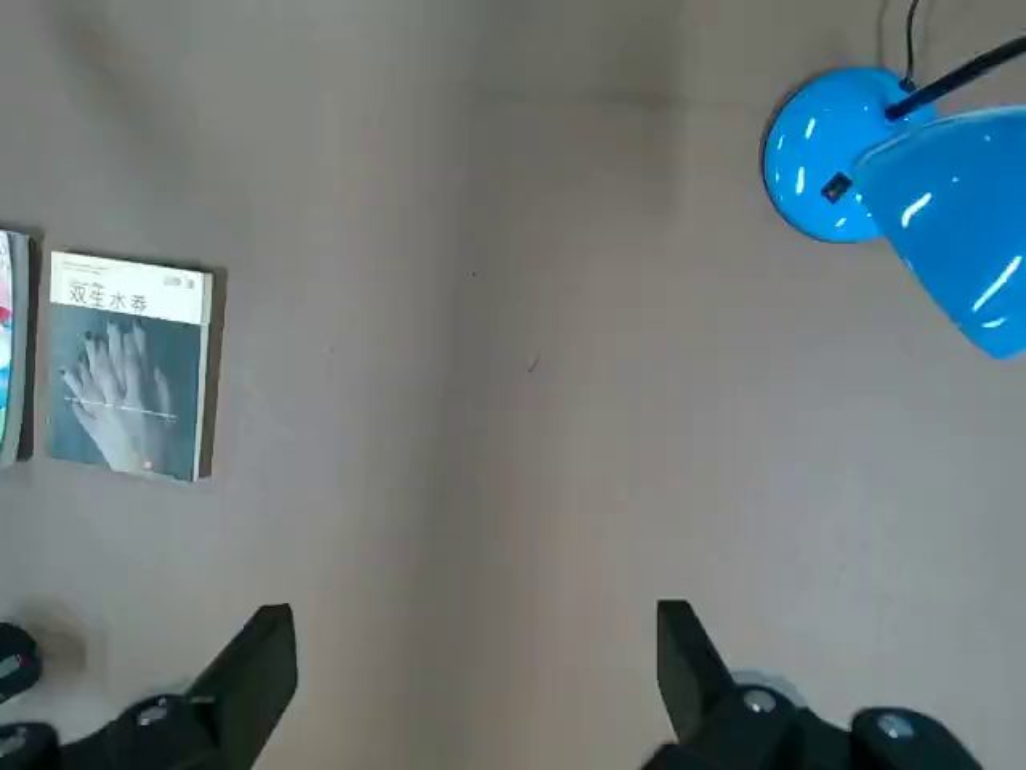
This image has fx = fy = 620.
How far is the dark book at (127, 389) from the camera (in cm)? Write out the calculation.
Real size ≈ 21.2 cm
Opposite edges: (125, 472), (132, 262)
Size in the image = √((132 - 125)² + (472 - 262)²) = 210 px
Distance = focal length × real size / size in the image = 620 × 21.2 / 210 = 62.6 cm
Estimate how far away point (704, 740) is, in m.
0.09
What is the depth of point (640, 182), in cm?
54.1
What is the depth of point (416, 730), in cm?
63.2
